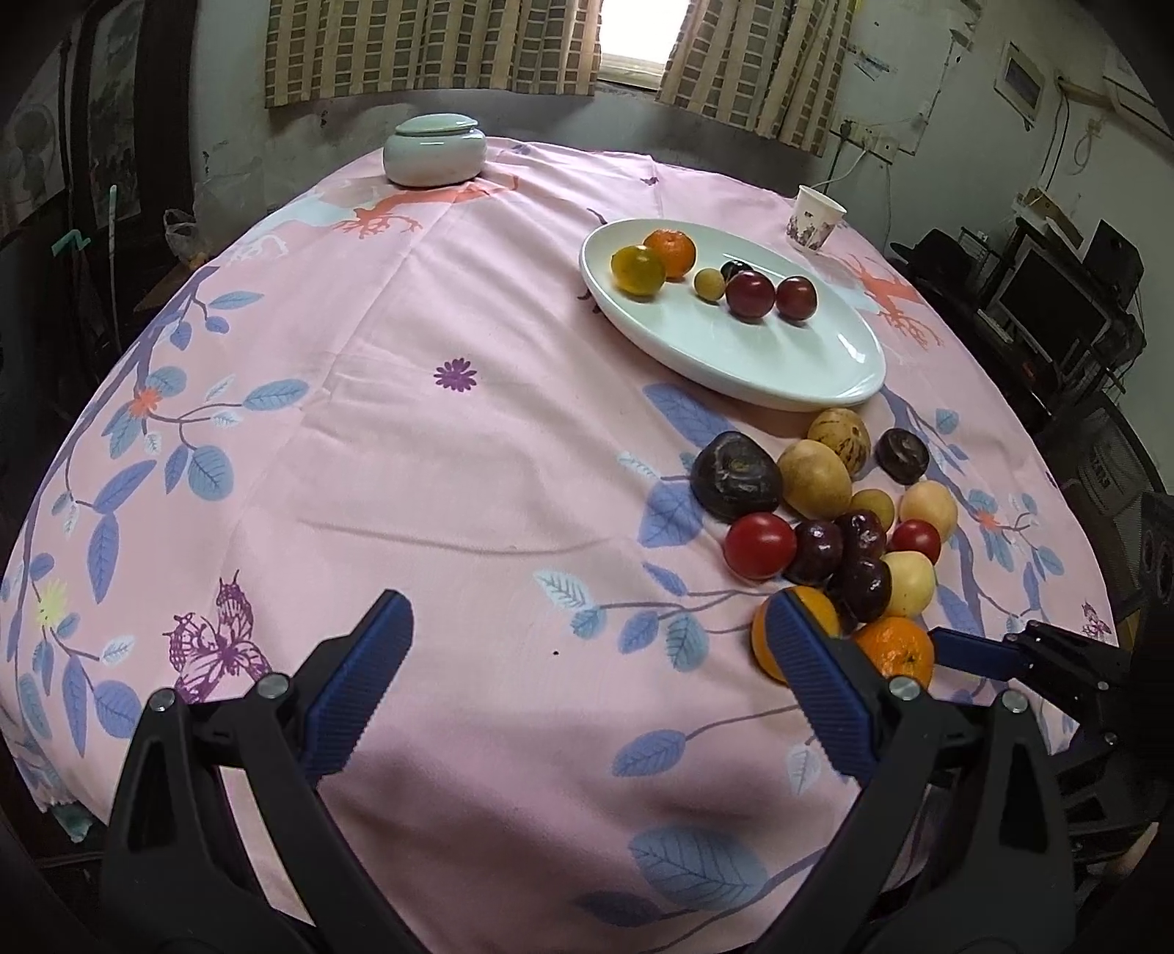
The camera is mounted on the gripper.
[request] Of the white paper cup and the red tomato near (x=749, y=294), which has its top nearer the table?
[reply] the red tomato
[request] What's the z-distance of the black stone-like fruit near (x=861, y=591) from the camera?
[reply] roughly 16.2 centimetres
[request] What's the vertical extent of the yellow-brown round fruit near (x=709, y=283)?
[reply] roughly 2.8 centimetres
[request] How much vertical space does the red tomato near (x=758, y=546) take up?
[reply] roughly 2.6 centimetres
